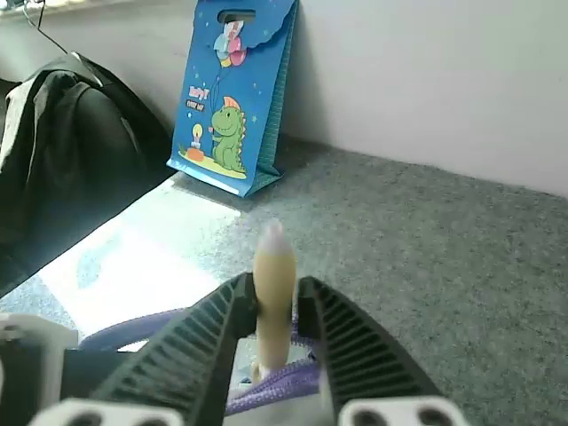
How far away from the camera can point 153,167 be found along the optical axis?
77.8 cm

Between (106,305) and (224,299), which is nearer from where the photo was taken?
(224,299)

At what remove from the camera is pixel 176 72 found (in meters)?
0.804

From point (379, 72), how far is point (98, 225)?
2.048 feet

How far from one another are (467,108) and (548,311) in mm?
226

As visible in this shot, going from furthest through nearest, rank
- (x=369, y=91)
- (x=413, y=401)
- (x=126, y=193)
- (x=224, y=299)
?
1. (x=126, y=193)
2. (x=369, y=91)
3. (x=224, y=299)
4. (x=413, y=401)

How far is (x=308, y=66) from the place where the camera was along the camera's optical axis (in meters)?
0.554

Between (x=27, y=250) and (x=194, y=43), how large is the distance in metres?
0.646

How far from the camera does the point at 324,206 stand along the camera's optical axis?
1.681 ft

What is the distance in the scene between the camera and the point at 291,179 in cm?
57.8

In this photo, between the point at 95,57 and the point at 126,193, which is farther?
the point at 95,57

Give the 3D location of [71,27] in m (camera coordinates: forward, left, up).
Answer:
(0.991, 0.550, 0.459)

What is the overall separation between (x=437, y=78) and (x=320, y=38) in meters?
0.162

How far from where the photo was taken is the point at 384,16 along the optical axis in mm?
442

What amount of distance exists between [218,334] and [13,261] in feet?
3.513

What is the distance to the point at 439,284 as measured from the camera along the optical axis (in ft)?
1.252

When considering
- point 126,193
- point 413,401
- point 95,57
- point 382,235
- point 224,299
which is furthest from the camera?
point 95,57

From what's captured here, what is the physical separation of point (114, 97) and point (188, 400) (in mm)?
826

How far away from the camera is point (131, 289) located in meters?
0.484

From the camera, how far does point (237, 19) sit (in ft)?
1.819

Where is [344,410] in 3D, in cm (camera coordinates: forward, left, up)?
(7.4, -0.9, -3.6)

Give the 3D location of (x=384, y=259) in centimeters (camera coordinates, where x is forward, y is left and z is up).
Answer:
(42.0, -9.6, -4.8)

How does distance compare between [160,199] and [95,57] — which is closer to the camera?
[160,199]
